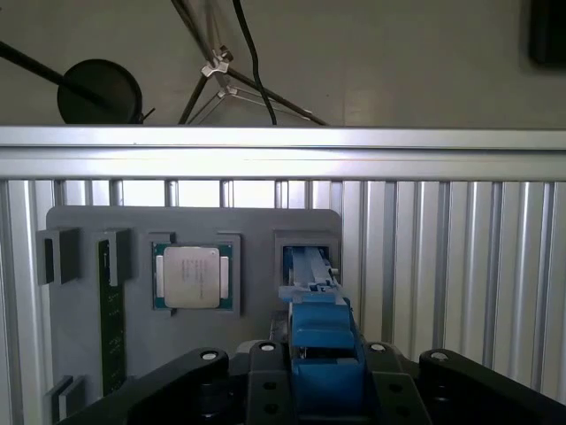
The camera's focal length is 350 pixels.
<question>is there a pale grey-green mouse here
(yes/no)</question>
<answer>No</answer>
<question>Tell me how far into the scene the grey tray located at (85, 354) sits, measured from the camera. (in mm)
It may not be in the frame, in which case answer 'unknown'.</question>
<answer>238 mm</answer>
